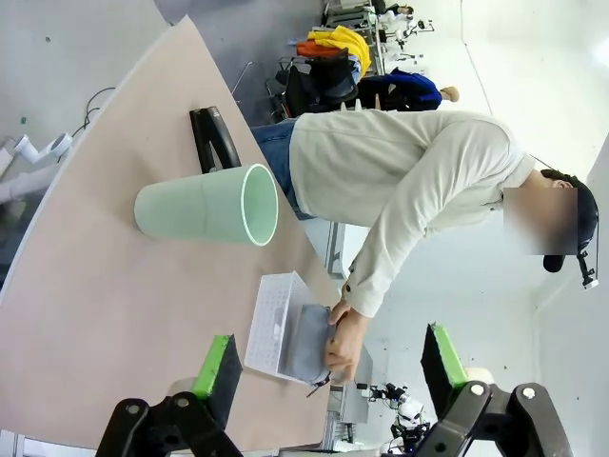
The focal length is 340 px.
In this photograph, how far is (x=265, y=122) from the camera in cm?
279.9

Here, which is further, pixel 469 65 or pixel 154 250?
pixel 469 65

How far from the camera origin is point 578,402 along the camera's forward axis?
7.538 ft

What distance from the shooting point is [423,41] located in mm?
4842

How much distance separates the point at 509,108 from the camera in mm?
3802

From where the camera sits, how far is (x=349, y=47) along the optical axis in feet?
8.001

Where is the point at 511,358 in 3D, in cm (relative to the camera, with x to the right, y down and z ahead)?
(227.3, 128.6, 331.4)

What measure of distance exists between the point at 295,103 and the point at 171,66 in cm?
196.8

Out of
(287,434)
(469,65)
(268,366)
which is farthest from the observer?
(469,65)

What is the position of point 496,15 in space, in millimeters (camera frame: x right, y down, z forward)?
(2850, -3539, 3921)

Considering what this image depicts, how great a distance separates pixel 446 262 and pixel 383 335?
46.16 inches

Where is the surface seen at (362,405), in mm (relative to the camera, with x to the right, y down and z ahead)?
(404, 1276, 2527)

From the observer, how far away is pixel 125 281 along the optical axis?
14.38 inches

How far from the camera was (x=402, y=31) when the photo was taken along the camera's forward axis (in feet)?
15.184

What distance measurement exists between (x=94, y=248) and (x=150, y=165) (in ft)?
0.455

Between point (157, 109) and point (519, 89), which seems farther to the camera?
point (519, 89)

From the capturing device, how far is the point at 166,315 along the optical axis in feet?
1.428

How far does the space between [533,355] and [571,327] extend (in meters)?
0.703

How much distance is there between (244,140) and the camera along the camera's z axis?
64.0 centimetres

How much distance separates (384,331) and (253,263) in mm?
3648

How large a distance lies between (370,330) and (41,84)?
4.009 meters

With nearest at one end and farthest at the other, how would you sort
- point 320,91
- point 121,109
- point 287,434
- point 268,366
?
point 121,109 → point 268,366 → point 287,434 → point 320,91

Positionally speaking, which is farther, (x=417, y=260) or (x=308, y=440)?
(x=417, y=260)
